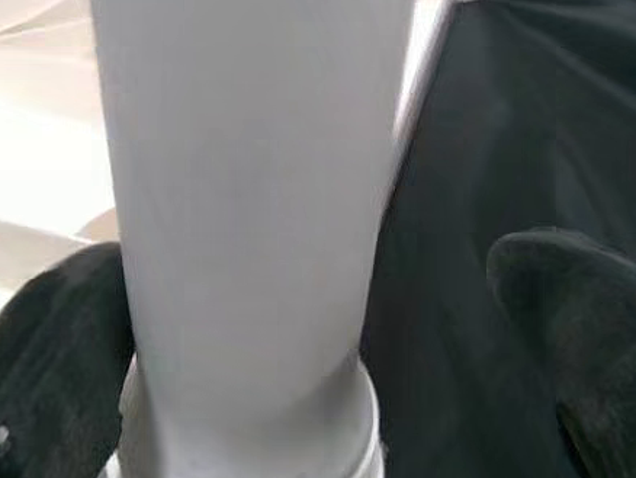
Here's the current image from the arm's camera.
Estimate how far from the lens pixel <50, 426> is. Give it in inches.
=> ~2.4 inches.
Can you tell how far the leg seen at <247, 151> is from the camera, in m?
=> ~0.062 metres.
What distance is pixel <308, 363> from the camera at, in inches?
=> ~3.1 inches.
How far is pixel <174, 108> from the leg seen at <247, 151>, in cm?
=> ~0.9 centimetres.
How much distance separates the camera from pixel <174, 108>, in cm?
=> ~6.0 centimetres.
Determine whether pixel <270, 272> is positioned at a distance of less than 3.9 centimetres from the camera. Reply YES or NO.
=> NO.
